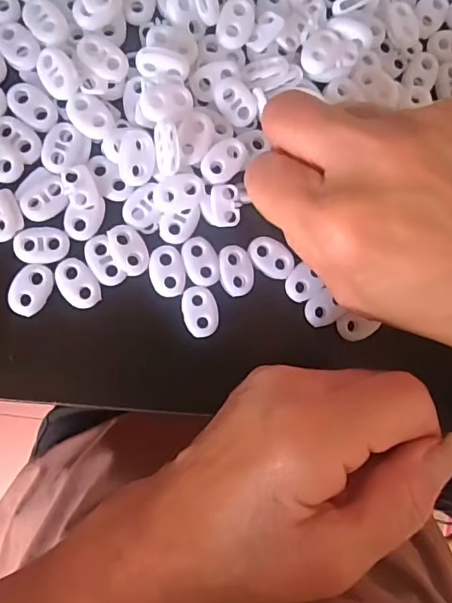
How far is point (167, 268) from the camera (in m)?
0.22
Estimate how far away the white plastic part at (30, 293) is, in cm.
21.8
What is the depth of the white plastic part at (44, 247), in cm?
21.8
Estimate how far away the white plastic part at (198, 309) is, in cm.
22.7
